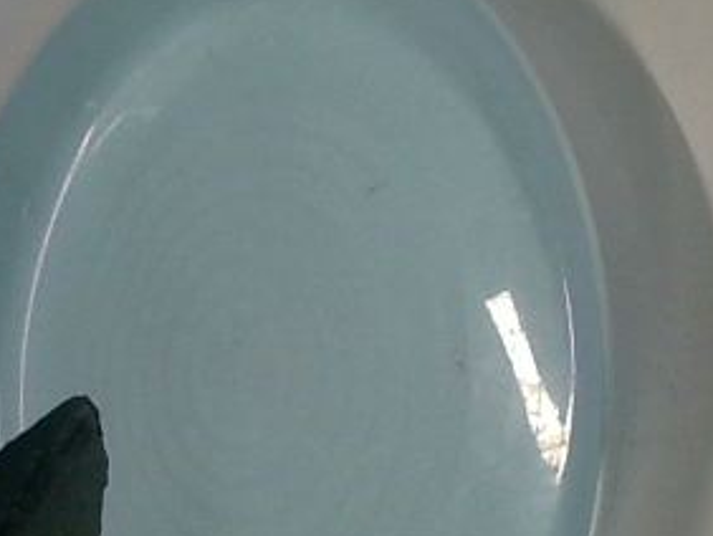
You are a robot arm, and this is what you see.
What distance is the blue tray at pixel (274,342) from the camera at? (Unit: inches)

8.2in.

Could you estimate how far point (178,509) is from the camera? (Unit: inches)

8.7in.

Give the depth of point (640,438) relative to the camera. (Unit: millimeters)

158mm.

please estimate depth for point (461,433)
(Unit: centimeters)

17.8cm.

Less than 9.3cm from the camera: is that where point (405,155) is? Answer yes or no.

No.

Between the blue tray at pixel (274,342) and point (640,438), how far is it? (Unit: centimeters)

8.0cm.

